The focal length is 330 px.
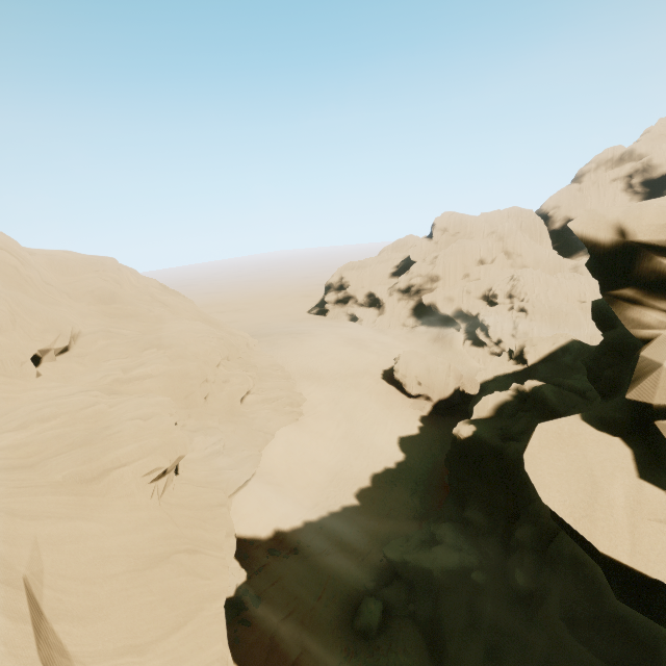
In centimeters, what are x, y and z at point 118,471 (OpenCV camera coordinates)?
(-879, 568, 1362)

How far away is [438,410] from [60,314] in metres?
39.1

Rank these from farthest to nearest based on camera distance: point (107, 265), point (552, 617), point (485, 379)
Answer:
point (485, 379), point (107, 265), point (552, 617)

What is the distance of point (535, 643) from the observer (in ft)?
43.4

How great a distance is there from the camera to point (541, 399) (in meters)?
20.3

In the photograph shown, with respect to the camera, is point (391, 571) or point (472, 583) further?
point (391, 571)

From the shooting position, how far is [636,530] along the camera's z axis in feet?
12.8

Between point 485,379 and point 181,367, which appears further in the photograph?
point 485,379

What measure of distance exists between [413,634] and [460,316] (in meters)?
60.3

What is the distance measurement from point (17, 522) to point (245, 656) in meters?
10.9

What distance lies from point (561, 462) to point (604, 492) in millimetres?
576

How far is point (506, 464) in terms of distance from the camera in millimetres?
18594

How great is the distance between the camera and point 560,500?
4.34 metres

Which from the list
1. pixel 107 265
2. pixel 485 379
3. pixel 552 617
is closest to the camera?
pixel 552 617

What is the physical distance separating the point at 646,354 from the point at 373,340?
6247 centimetres

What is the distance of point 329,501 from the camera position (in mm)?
28125

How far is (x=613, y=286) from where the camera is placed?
5.91 meters

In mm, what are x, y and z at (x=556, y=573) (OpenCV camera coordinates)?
(9788, 10563, 14602)

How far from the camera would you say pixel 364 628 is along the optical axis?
1652 cm

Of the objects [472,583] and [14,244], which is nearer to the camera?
[472,583]

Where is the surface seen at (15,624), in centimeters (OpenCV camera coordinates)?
(-644, 591, 675)

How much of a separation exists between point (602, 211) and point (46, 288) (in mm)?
30129

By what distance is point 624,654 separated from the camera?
973 centimetres
